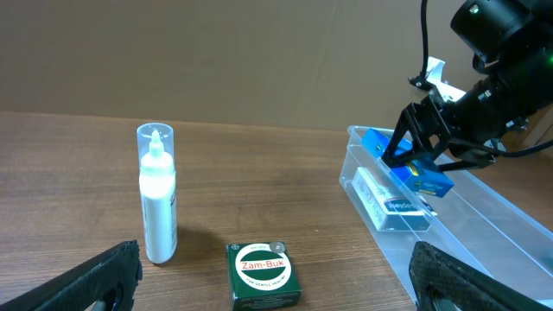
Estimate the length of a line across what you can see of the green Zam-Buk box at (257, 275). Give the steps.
True size ≈ 6.5 cm
Edge pixels: (228, 278), (295, 272)
Size in the image = sqrt((295 - 228)^2 + (278 - 272)^2) = 67 px
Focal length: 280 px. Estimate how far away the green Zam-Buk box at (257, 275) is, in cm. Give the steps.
Distance = focal length * true size / size in the image = 280 * 6.5 / 67 = 27.2 cm
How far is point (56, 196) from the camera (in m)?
0.342
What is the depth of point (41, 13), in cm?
43.8
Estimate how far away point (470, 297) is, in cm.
6.7
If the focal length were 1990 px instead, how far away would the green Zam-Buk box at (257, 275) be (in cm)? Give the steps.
Distance = focal length * true size / size in the image = 1990 * 6.5 / 67 = 193.1 cm
